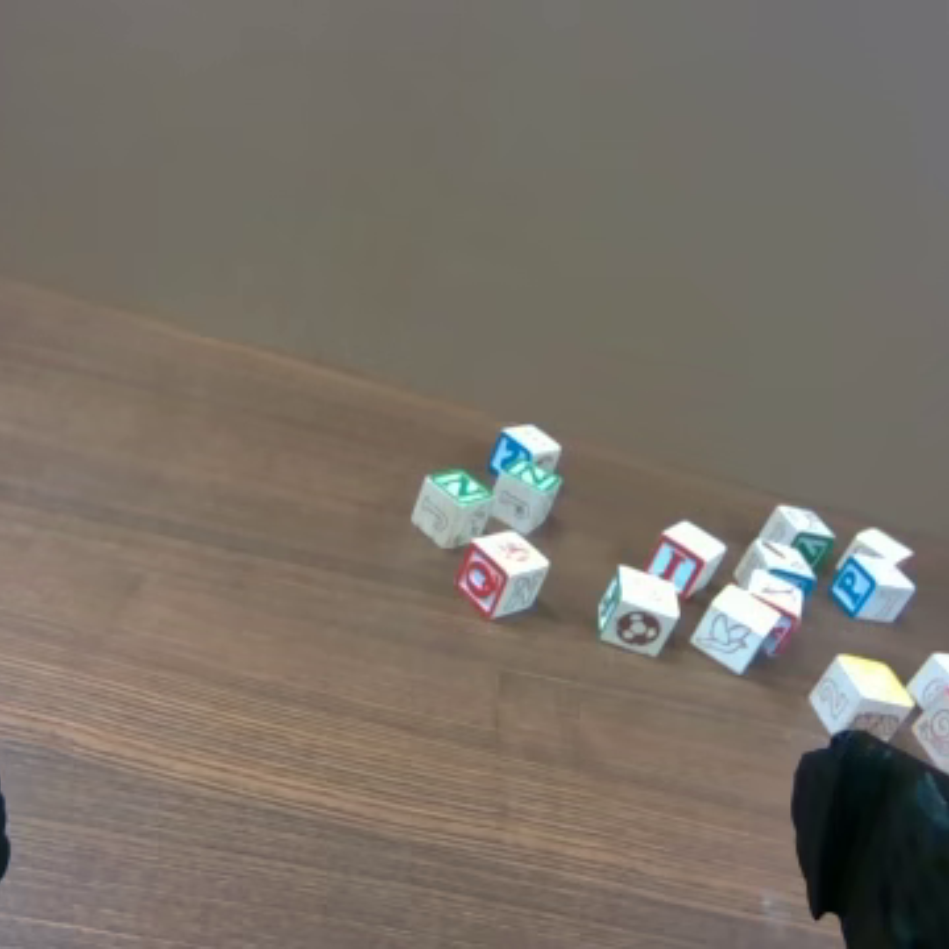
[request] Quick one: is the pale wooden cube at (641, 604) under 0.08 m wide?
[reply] yes
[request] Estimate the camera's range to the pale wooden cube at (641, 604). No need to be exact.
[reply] 0.42 m
